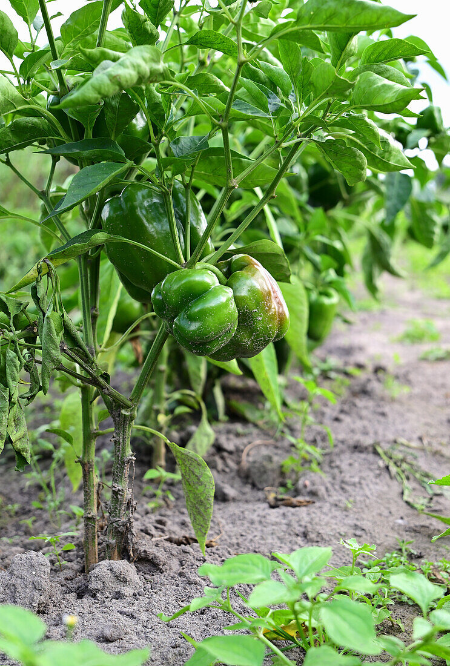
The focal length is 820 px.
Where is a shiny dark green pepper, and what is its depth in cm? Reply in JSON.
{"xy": [149, 232], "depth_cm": 61.7}
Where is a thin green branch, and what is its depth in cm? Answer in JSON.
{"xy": [149, 365], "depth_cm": 61.7}
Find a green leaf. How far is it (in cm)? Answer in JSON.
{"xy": [67, 254], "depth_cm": 54.9}
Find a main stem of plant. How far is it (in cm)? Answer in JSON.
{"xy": [126, 458], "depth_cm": 63.2}
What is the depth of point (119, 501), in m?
0.637
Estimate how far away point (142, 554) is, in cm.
66.5
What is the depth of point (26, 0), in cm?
57.7
